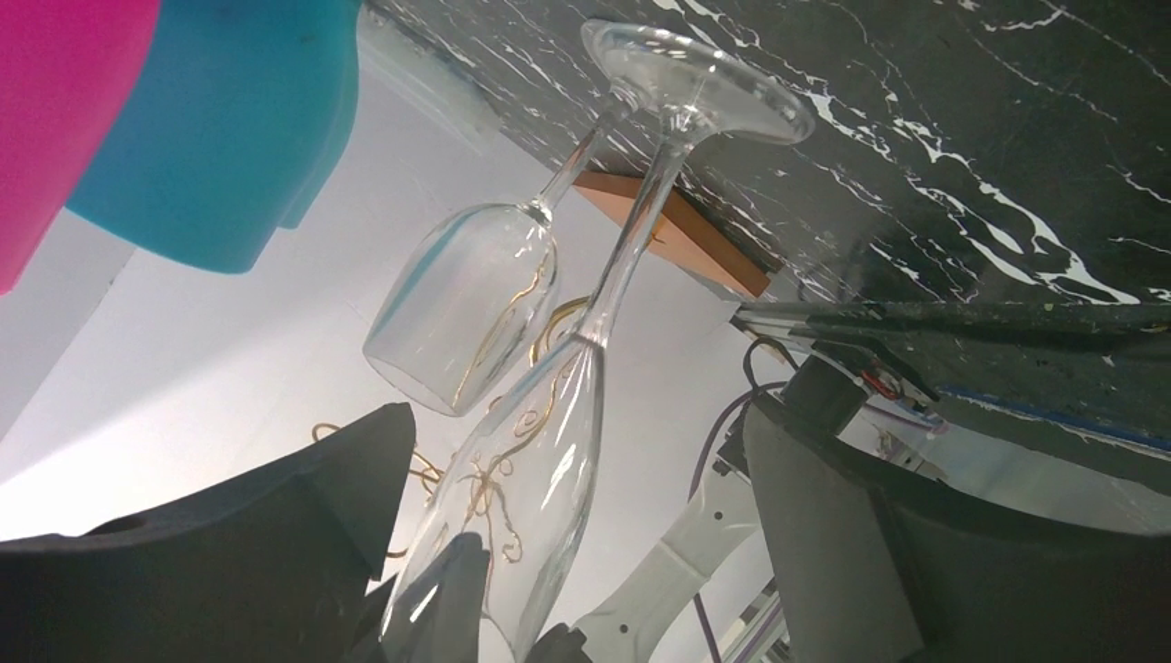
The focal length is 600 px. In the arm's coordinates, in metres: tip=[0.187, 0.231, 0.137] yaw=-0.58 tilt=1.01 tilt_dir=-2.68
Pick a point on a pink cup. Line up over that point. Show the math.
Pink cup: at (75, 42)
Where the gripper would land: (884, 4)
Error right in the image ≈ -0.110 m
Error up in the image ≈ 0.037 m, after correcting for the viewing angle (in raw pixels, the point is below the landing spot)
Image right, in the arm's axes = (cos(yaw), sin(yaw)) = (cos(-0.58), sin(-0.58)) = (0.836, -0.548)
Image up, in the arm's axes = (-sin(yaw), cos(yaw)) = (0.548, 0.836)
Move = error right × image right + error up × image up = -0.110 × (0.836, -0.548) + 0.037 × (0.548, 0.836) = (-0.072, 0.091) m
New position = tip + move = (0.187, 0.231) + (-0.072, 0.091) = (0.115, 0.322) m
Distance to move = √((-0.072)² + 0.091²) = 0.116 m
Lined up before the move (within 0.02 m)? 0.116 ≥ 0.02, so no
